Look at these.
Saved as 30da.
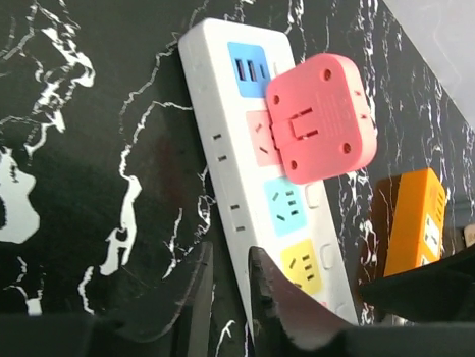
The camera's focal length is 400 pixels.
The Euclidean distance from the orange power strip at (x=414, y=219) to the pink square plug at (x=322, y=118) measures 23 centimetres.
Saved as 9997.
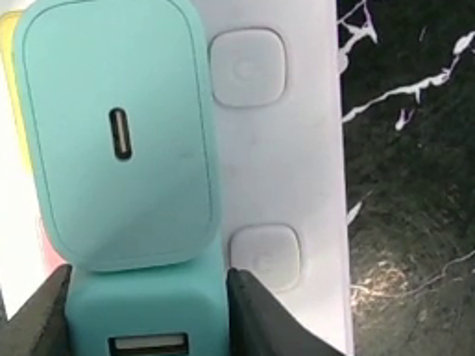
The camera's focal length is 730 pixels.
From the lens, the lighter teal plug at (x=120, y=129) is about 11 centimetres away.
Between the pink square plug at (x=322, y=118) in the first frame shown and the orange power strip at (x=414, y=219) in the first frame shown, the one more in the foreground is the pink square plug.
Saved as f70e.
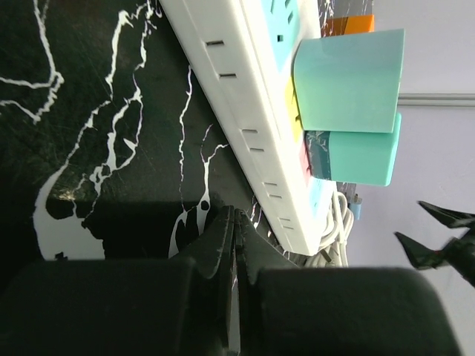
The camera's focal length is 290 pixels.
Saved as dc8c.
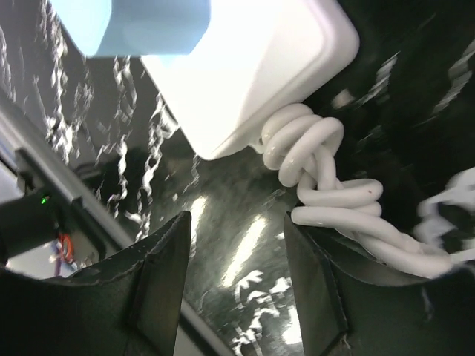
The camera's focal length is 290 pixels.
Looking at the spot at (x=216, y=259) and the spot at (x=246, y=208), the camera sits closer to the spot at (x=246, y=208).
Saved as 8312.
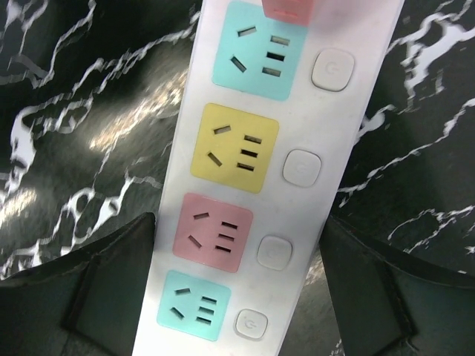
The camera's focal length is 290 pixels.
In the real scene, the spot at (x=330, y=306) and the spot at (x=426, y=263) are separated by 11 centimetres, point to point.
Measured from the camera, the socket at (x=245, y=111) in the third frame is 12 centimetres away.
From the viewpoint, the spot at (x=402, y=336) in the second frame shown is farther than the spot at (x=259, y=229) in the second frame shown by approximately 4 centimetres.
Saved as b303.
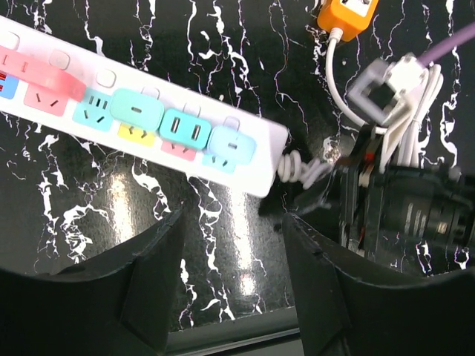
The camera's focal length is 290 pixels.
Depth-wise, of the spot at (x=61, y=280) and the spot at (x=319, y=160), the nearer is the spot at (x=61, y=280).
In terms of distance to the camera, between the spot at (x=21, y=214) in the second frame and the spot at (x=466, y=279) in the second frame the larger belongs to the spot at (x=466, y=279) in the second frame.
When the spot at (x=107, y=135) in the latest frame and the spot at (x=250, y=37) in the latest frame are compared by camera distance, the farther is the spot at (x=250, y=37) in the latest frame.
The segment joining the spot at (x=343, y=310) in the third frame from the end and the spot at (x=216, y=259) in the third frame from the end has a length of 14 centimetres.
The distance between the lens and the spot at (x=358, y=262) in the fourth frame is 8 centimetres.
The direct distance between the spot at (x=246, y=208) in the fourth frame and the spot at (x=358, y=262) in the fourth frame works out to 9 centimetres.
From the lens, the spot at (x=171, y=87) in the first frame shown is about 24 centimetres away.
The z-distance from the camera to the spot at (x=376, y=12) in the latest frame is 35 centimetres.
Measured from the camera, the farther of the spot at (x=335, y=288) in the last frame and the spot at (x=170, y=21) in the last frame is the spot at (x=170, y=21) in the last frame.
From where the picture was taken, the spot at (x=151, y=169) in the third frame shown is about 10 centimetres away.
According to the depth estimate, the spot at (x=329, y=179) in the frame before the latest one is 12 centimetres from the camera.
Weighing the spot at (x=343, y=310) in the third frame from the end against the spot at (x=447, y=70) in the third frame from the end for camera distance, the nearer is the spot at (x=343, y=310) in the third frame from the end.
